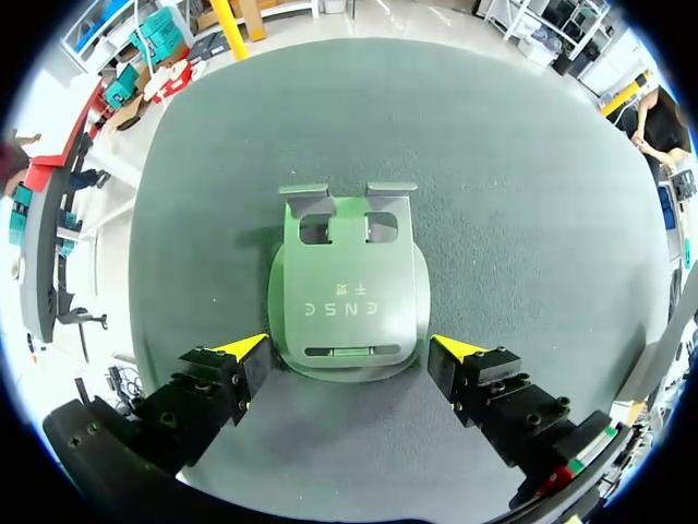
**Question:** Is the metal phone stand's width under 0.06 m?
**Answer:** no

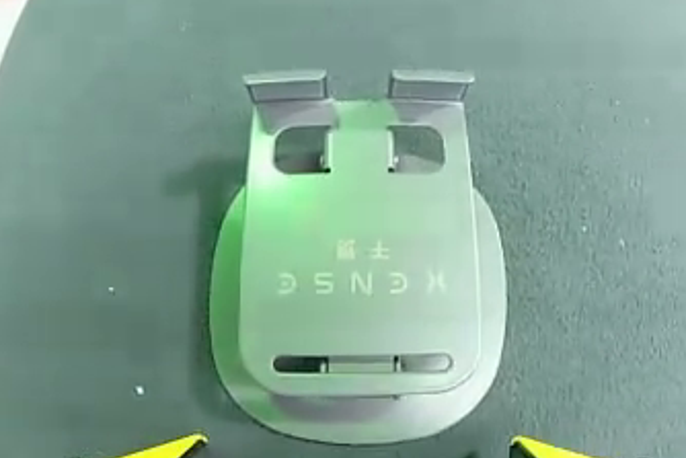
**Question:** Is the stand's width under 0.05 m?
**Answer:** no

